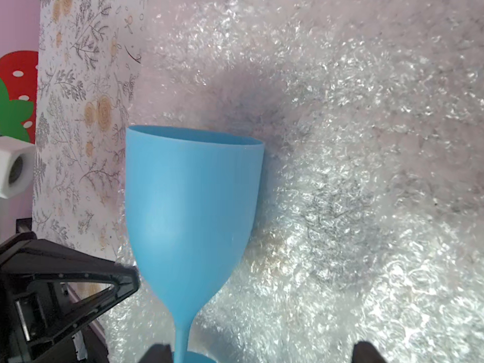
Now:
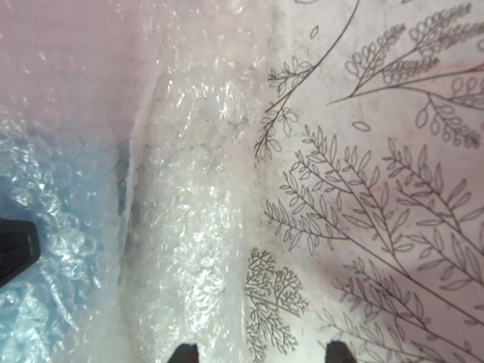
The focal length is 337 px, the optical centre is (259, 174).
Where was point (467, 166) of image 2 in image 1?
out of view
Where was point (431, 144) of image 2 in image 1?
out of view
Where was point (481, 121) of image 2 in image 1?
out of view
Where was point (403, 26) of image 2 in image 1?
out of view
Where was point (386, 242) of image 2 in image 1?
out of view
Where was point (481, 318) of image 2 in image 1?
out of view
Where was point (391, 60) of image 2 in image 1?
out of view
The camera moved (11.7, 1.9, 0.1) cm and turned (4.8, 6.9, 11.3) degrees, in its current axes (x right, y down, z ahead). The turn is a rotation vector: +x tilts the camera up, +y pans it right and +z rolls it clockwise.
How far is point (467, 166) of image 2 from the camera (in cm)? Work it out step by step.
Same point in image 1: out of view, so can't triangulate
Depth: about 9.1 cm
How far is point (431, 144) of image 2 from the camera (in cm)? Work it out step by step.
Same point in image 1: out of view, so can't triangulate
Depth: about 9.6 cm
